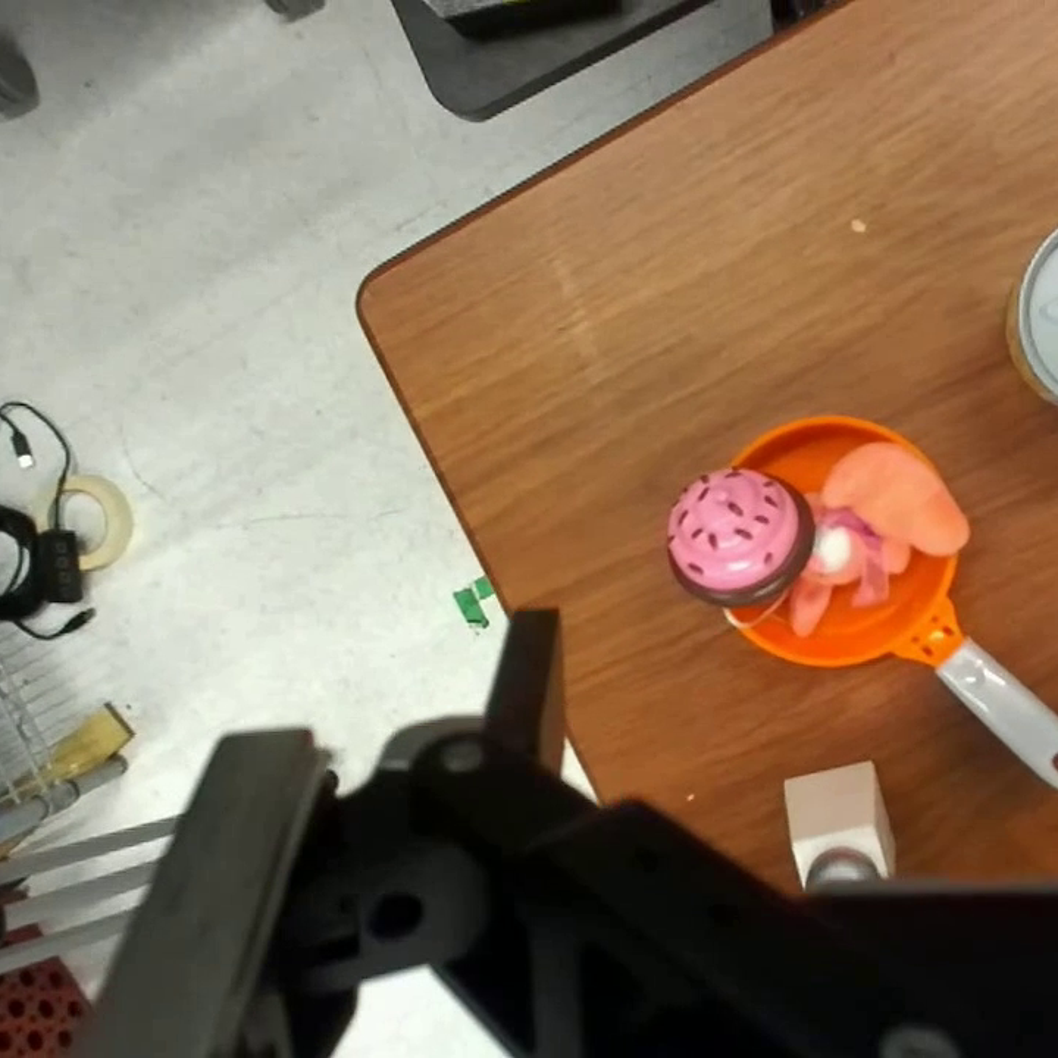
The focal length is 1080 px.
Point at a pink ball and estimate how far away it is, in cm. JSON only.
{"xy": [733, 534], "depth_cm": 34.0}
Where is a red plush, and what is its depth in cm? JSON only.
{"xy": [898, 501], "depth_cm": 35.8}
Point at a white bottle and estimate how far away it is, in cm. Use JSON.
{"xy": [833, 803], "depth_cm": 38.4}
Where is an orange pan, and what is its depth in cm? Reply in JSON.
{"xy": [807, 450], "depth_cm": 39.3}
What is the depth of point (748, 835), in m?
0.427
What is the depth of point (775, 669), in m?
0.418
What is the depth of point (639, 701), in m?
0.428
